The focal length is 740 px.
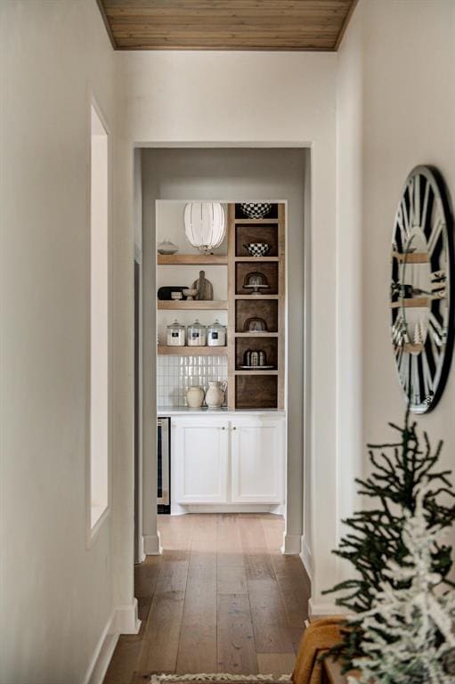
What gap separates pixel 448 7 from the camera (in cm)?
206

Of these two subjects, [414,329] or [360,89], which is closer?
[414,329]

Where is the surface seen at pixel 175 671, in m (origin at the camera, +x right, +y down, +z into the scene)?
(-0.23, 1.44, 3.24)

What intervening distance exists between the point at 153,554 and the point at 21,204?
3.67m

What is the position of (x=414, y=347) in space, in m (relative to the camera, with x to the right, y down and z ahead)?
(0.59, 0.02, 2.33)

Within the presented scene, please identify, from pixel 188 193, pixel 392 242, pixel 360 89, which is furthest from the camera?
pixel 188 193

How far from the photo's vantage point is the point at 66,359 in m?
2.48

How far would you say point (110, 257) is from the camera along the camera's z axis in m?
3.57

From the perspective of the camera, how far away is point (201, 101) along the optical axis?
3719 millimetres

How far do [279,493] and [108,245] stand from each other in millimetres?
3341

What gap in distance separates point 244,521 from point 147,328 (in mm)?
1975

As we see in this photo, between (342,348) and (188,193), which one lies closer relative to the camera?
(342,348)

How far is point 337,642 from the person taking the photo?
2.02 meters

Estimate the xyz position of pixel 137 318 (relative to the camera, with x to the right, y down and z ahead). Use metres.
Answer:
(-0.60, -0.16, 4.96)

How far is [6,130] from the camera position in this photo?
69.7 inches

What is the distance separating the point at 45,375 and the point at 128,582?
6.19 feet

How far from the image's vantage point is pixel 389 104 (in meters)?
2.78

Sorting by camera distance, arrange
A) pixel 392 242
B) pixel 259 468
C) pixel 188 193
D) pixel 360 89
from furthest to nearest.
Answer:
pixel 259 468 > pixel 188 193 > pixel 360 89 > pixel 392 242

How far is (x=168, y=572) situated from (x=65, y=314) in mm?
2720

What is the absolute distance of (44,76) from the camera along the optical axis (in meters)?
2.16

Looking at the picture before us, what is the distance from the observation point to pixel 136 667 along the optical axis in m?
3.29

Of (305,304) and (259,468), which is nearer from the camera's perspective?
(305,304)

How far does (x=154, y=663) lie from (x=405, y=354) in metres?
1.90
